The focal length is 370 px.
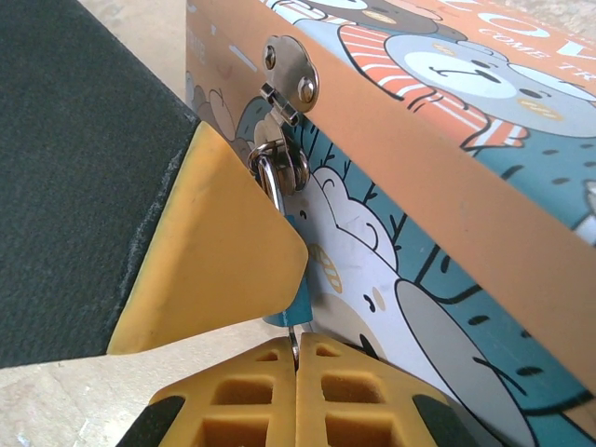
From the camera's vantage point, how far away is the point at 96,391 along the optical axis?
0.189 meters

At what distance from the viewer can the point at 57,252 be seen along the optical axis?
0.046 metres

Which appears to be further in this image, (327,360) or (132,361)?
(132,361)

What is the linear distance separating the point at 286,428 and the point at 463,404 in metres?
0.030

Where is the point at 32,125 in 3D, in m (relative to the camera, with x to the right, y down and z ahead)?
(-0.033, -0.012, 0.046)

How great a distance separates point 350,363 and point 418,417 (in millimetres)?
20

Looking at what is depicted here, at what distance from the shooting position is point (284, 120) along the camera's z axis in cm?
8.9

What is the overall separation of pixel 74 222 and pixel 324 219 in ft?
0.168

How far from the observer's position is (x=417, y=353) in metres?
0.068

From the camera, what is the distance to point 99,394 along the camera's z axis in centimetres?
18.8

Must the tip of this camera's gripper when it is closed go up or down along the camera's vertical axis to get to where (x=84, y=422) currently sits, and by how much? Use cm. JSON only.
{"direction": "down", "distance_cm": 6.7}

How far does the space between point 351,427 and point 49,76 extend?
0.223 feet

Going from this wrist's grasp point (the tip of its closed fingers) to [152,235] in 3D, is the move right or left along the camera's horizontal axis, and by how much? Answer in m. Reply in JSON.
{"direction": "left", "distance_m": 0.020}

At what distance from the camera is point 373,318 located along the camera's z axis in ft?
0.250

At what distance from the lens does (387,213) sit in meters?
0.068

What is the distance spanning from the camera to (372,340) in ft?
0.257

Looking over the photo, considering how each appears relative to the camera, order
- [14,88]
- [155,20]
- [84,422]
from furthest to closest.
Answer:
[155,20]
[84,422]
[14,88]

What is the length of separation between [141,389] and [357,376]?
155 millimetres

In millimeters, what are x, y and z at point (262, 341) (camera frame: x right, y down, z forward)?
(-17, 60, 184)

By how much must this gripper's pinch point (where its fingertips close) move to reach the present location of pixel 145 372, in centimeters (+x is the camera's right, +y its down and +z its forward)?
(-7.8, 4.5, 9.5)

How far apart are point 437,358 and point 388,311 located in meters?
0.012

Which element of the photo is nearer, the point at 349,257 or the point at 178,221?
the point at 178,221

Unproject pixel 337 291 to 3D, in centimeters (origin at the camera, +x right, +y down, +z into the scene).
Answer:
(1.0, 1.6, 8.5)

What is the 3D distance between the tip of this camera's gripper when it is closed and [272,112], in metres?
0.063

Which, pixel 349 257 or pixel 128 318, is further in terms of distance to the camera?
pixel 349 257

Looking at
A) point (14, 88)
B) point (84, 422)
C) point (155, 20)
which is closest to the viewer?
point (14, 88)

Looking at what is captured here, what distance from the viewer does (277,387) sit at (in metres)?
0.068
